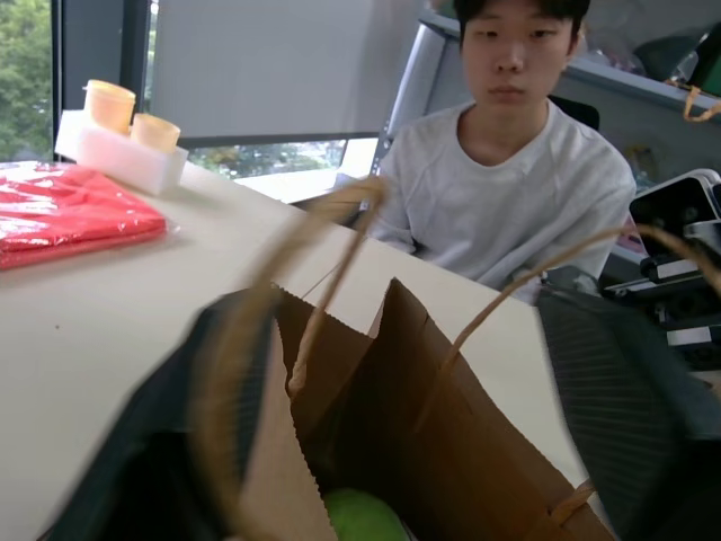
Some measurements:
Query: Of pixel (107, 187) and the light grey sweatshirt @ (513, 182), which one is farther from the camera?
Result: The light grey sweatshirt @ (513, 182).
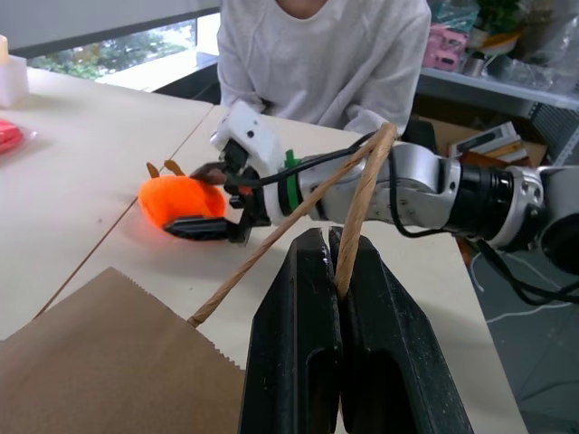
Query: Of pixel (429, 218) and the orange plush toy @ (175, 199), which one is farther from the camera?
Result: The orange plush toy @ (175, 199).
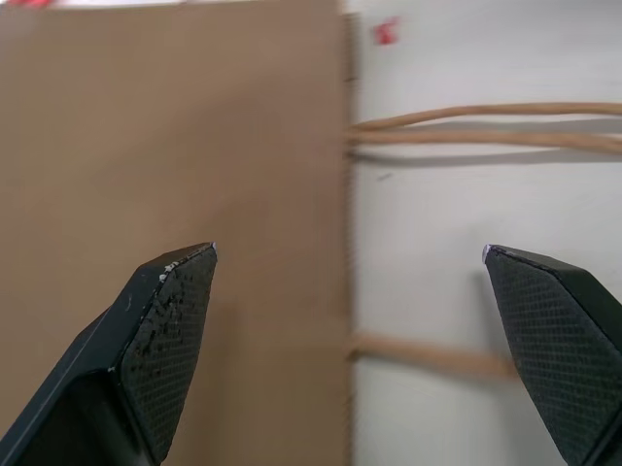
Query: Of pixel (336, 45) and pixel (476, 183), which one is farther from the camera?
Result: Pixel (336, 45).
